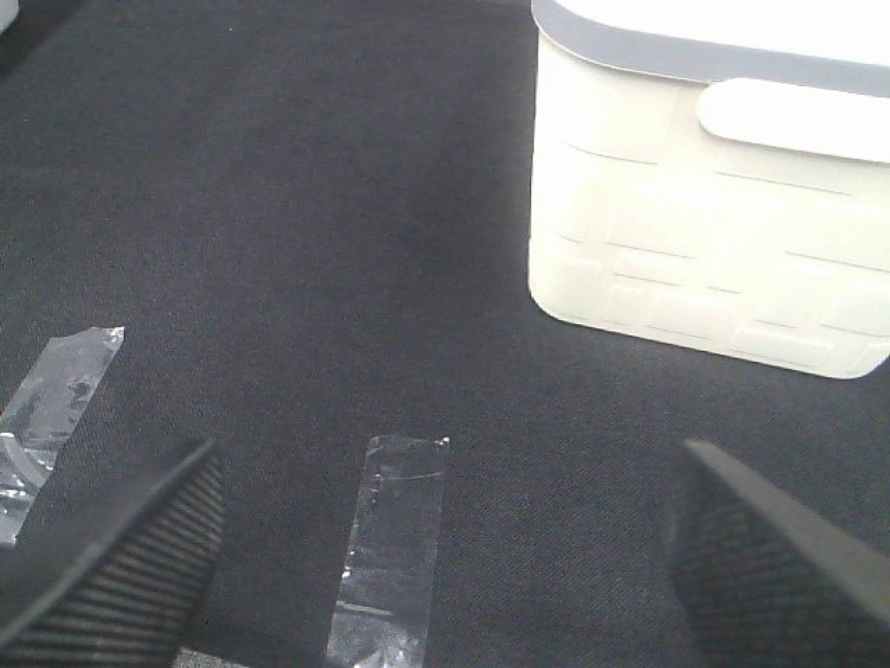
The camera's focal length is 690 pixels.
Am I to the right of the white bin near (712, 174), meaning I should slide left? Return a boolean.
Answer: False
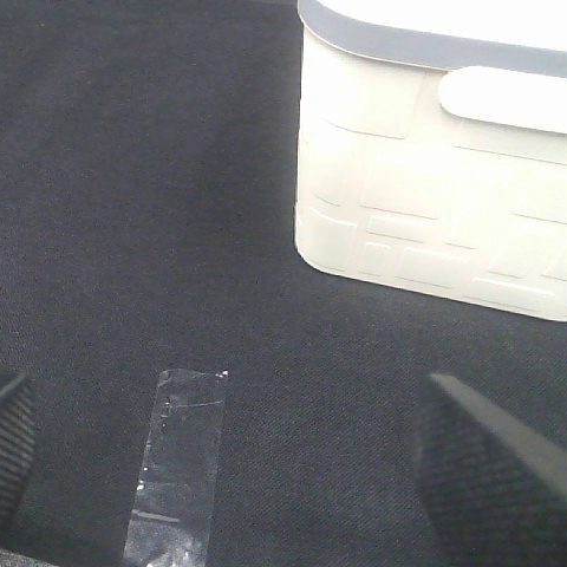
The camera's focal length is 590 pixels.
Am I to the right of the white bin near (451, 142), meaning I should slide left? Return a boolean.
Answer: False
